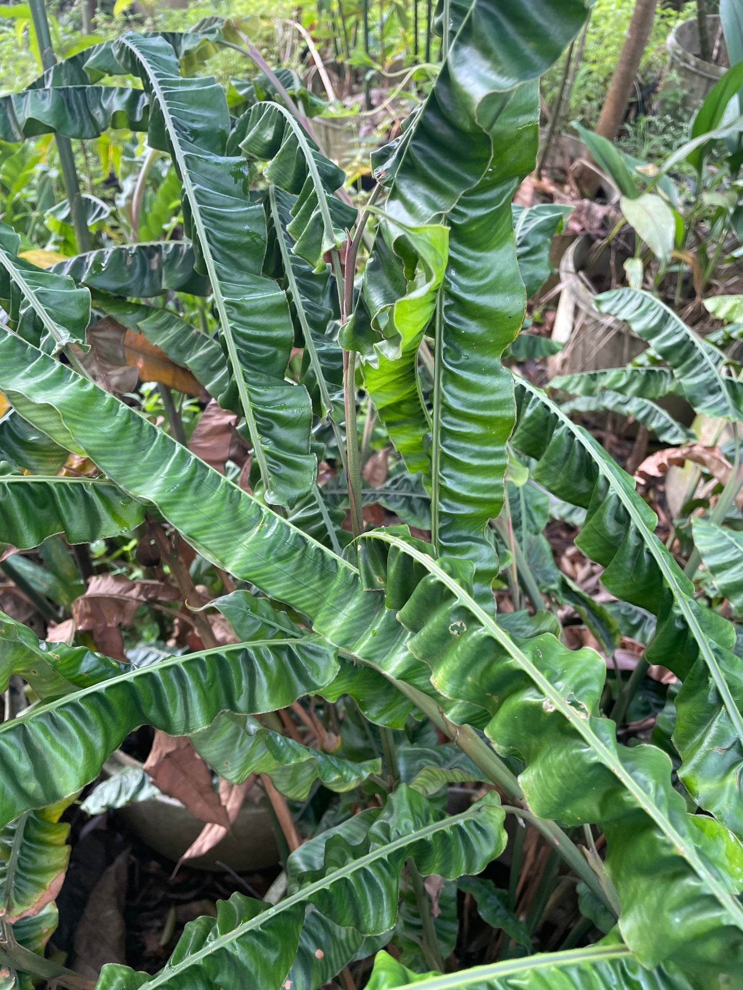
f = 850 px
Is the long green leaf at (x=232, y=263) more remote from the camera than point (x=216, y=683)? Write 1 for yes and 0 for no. 1
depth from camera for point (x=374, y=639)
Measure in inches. It's 22.1 inches away.
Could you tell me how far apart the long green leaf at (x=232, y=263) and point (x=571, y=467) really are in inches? It's about 13.0 inches.
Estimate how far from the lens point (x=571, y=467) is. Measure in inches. I'd say 28.1 inches.
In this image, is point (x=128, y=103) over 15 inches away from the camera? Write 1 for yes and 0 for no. 1
